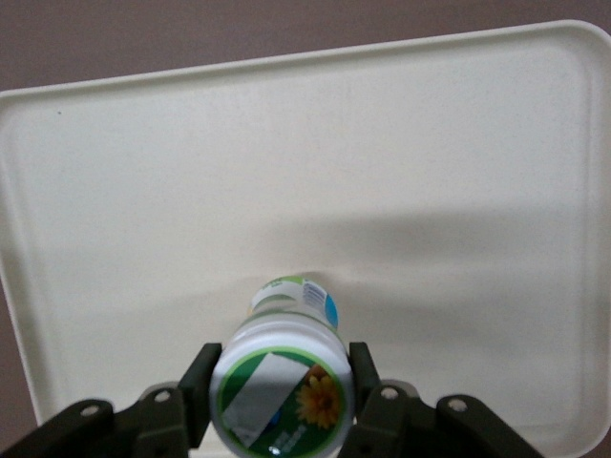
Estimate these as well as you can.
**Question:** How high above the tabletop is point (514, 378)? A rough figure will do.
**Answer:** Around 0 centimetres

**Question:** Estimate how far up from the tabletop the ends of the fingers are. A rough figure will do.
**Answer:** Around 9 centimetres

